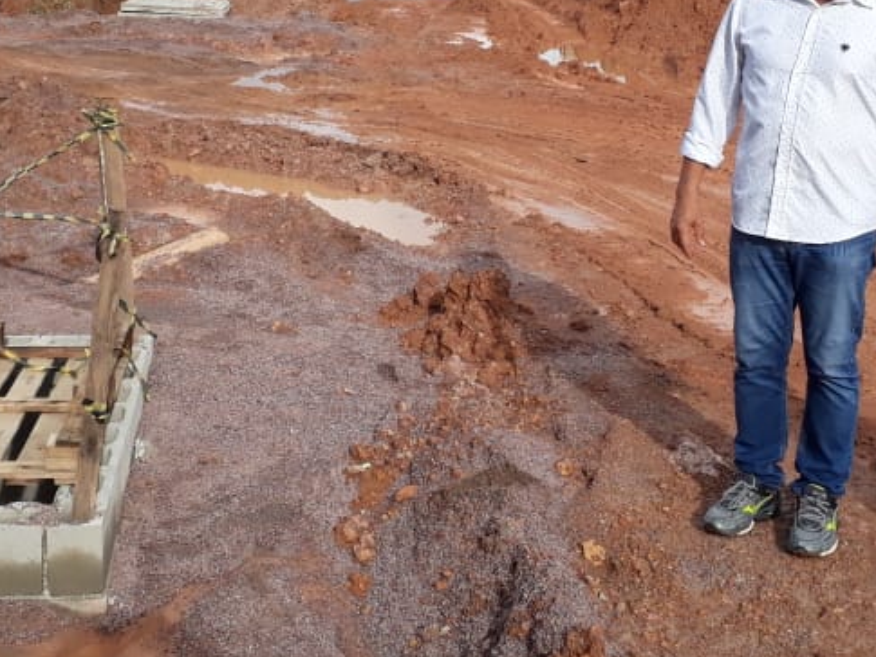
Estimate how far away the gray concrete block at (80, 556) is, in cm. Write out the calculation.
Endpoints: (80, 522), (80, 599)
Physical size ≈ 20.9 cm
Size in the image = 599 - 522 = 77 px
Focal length ≈ 1280 px
Distance = focal length × physical size / size in the image = 1280 × 20.9 / 77 = 347.4 cm
